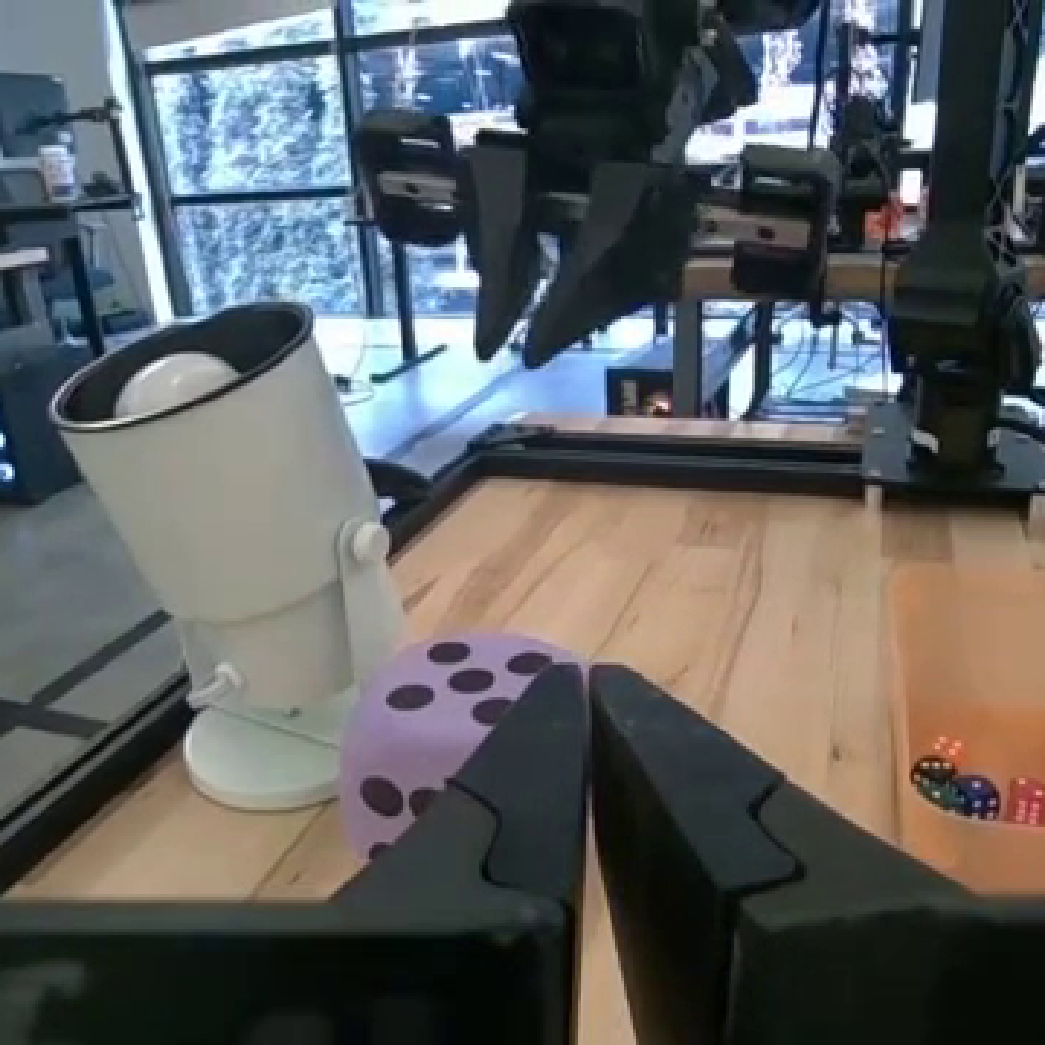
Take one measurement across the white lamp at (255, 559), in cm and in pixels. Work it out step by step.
Actual size: about 9.3 cm
Endpoints: (159, 597), (378, 512)
Size in the image = sqrt((378 - 159)^2 + (597 - 512)^2) = 235 px
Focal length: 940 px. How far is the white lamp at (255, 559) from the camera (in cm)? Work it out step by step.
Depth = focal length * actual size / size in the image = 940 * 9.3 / 235 = 37.2 cm
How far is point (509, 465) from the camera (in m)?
0.79
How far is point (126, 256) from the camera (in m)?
5.00
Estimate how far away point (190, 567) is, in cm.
34.5
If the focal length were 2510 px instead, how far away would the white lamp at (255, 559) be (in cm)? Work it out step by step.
Depth = focal length * actual size / size in the image = 2510 * 9.3 / 235 = 99.3 cm
